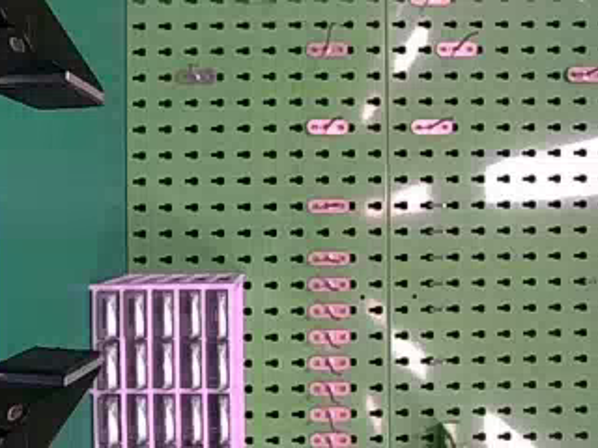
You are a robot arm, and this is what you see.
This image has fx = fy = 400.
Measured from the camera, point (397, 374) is 0.774m away.
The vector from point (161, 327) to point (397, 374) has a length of 0.450m.
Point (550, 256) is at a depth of 0.798m.
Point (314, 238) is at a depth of 0.769m.
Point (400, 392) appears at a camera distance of 0.774m.
